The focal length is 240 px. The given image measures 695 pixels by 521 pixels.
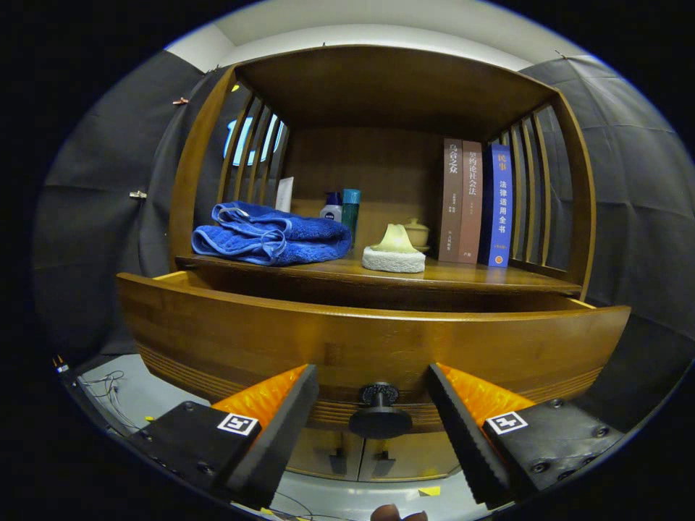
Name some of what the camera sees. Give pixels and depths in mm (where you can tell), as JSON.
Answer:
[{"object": "dark round drawer knob", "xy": [378, 417]}, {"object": "folded blue towel", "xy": [268, 235], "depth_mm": 257}, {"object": "white tube", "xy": [284, 193], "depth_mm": 488}, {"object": "table", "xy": [486, 278]}, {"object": "small lidded pot", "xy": [416, 233], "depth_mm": 459}]

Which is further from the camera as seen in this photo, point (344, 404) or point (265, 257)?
point (265, 257)

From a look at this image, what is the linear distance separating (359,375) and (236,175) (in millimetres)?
436

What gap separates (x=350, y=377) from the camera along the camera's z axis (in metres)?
0.139

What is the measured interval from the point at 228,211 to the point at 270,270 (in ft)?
0.466

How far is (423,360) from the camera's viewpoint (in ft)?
0.437

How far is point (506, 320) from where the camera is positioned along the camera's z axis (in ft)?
0.413

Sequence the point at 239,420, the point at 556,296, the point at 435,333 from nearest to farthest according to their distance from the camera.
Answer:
1. the point at 239,420
2. the point at 435,333
3. the point at 556,296

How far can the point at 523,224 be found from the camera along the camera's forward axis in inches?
14.57

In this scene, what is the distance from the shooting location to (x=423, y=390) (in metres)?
0.133

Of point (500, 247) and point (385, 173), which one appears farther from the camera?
point (385, 173)

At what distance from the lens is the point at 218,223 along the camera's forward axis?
0.968ft

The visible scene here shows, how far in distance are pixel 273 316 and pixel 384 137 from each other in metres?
0.578

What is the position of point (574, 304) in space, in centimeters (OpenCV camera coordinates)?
(26.4, 5.7, 17.8)

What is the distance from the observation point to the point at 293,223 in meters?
0.264

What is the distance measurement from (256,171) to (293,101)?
0.657 ft

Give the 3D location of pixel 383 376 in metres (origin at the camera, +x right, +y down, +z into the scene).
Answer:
(0.021, 0.087, 0.136)

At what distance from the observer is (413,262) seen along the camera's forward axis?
0.252m
